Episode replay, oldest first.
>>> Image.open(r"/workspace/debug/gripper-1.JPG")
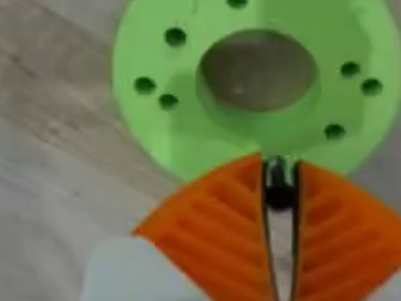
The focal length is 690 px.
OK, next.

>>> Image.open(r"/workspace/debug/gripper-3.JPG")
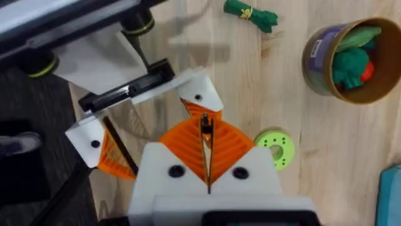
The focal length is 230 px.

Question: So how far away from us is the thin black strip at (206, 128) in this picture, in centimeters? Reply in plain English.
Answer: Seen from the camera, the thin black strip at (206, 128) lies at a depth of 18.2 cm.

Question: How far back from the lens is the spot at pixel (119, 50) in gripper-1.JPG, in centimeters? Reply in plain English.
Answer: The camera sees the spot at pixel (119, 50) in gripper-1.JPG at a depth of 20.6 cm.

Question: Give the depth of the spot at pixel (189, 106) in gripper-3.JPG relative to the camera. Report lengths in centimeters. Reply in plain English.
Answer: From where the picture was taken, the spot at pixel (189, 106) in gripper-3.JPG is about 27.4 cm away.

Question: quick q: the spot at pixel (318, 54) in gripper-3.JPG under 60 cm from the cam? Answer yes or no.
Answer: Yes

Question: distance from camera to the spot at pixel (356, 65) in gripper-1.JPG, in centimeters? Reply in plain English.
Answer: The range from the camera to the spot at pixel (356, 65) in gripper-1.JPG is 20.5 cm.

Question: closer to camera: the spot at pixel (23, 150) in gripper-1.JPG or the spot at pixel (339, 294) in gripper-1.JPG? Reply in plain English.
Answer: The nearer to the camera, of the spot at pixel (23, 150) in gripper-1.JPG and the spot at pixel (339, 294) in gripper-1.JPG, is the spot at pixel (339, 294) in gripper-1.JPG.

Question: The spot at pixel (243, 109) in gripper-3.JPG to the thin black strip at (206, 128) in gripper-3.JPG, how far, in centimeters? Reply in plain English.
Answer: The spot at pixel (243, 109) in gripper-3.JPG and the thin black strip at (206, 128) in gripper-3.JPG sit about 29.5 cm from each other.

